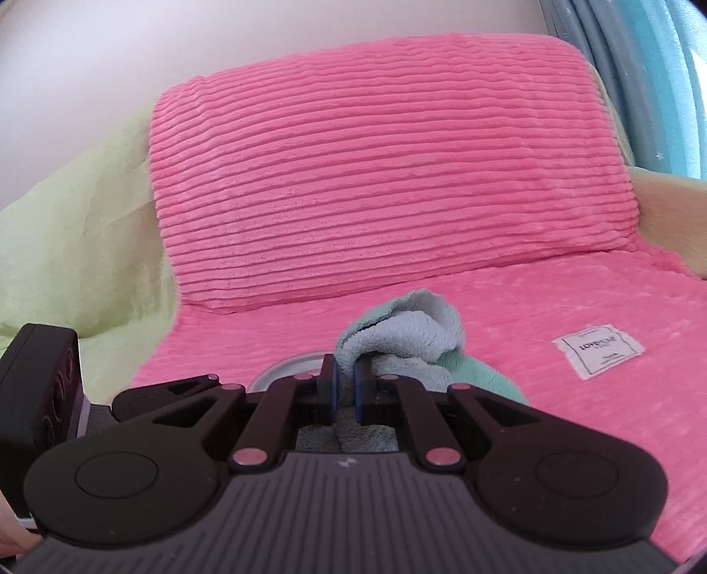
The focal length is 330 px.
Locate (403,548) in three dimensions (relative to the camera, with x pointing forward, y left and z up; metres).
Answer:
(0.039, -0.009, -0.034)

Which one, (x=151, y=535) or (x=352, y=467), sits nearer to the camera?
(x=151, y=535)

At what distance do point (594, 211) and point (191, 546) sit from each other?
79.8 cm

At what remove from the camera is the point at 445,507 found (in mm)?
47

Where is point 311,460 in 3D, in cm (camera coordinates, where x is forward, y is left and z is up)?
(6.1, 0.6, -2.9)

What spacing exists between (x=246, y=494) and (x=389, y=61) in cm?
69.8

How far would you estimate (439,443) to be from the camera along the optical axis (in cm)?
6.6

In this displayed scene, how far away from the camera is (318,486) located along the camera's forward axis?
0.054 metres

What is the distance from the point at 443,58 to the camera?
512mm

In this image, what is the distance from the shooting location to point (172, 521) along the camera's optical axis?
40 millimetres

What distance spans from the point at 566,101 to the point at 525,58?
5.23 inches

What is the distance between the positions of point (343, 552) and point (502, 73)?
2.573ft

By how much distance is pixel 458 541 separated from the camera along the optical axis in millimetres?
39

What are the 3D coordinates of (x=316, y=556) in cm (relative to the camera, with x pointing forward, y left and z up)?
(3.8, 0.4, -3.5)

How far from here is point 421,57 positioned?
0.511 metres

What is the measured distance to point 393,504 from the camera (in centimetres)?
4.9

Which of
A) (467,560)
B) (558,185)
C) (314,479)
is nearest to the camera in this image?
(467,560)

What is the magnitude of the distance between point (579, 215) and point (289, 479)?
0.739 meters

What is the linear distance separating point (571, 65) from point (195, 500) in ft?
3.121

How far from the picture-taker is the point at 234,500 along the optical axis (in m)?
0.048

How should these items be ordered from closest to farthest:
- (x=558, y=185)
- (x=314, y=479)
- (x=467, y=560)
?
(x=467, y=560), (x=314, y=479), (x=558, y=185)

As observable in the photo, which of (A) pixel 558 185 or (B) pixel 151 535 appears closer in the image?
(B) pixel 151 535
